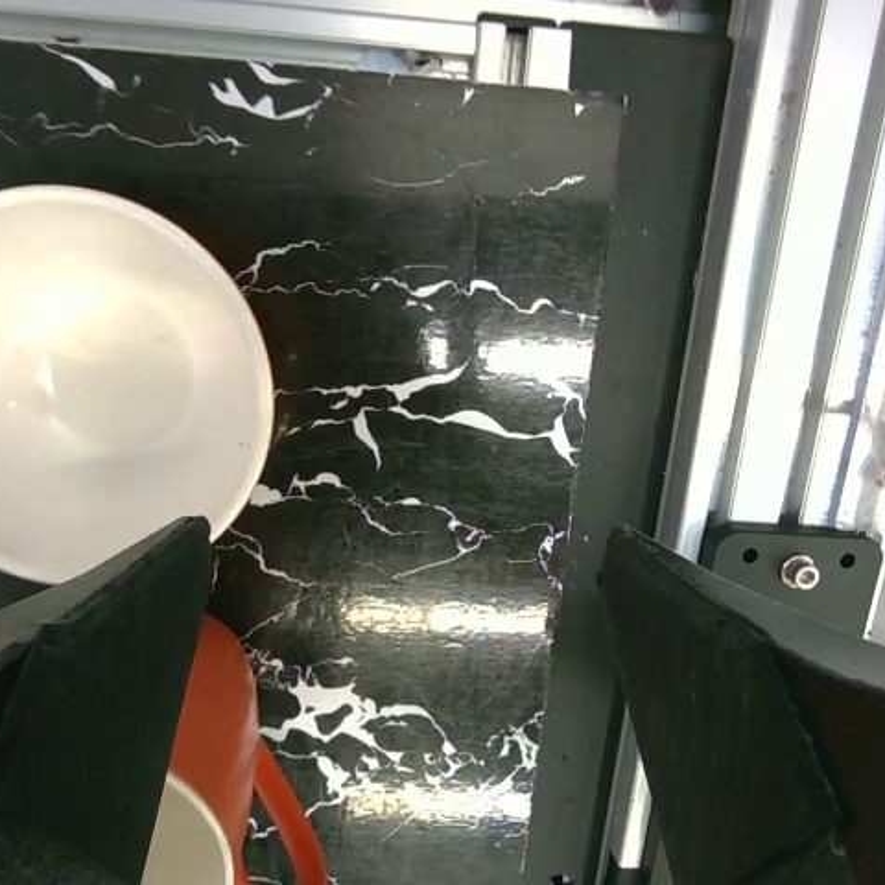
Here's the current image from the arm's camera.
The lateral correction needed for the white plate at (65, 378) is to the left.
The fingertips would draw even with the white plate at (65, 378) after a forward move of 10 cm.
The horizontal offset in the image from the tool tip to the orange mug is 5 cm left.
